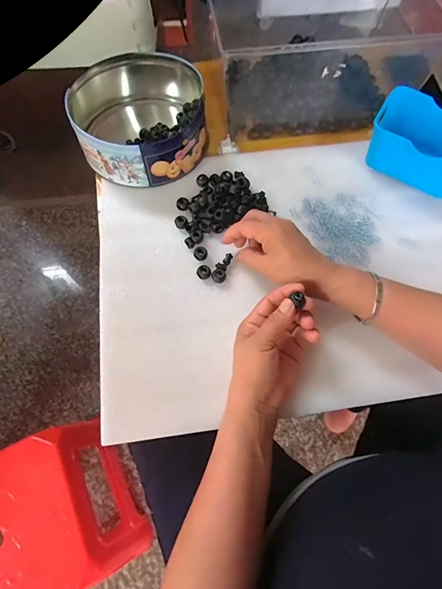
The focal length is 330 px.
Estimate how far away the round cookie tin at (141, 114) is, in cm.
47.2
